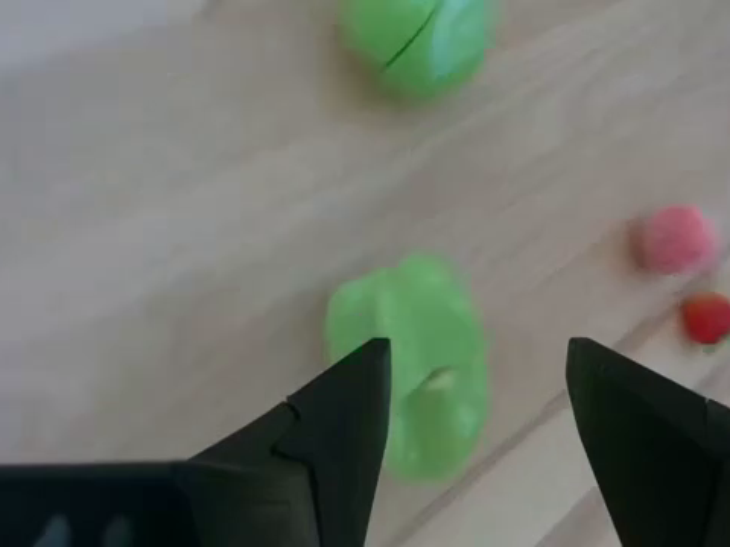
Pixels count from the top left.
**Distance of the small strawberry seen at (710, 312) from the gripper fingertips? Round it.**
18 centimeters

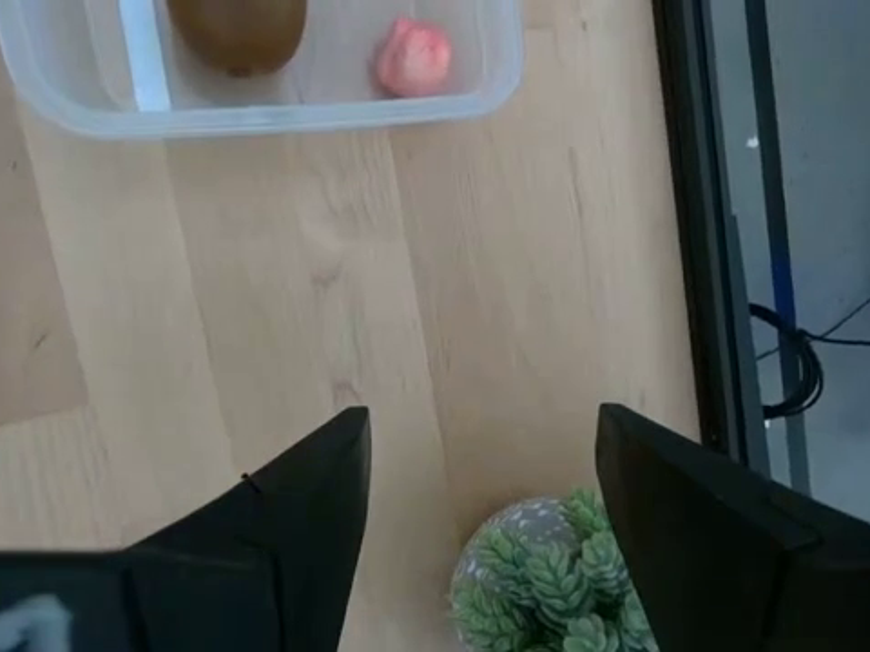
**Distance of the brown kiwi seen at (243, 33) from the gripper fingertips? Round it.**
17 centimeters

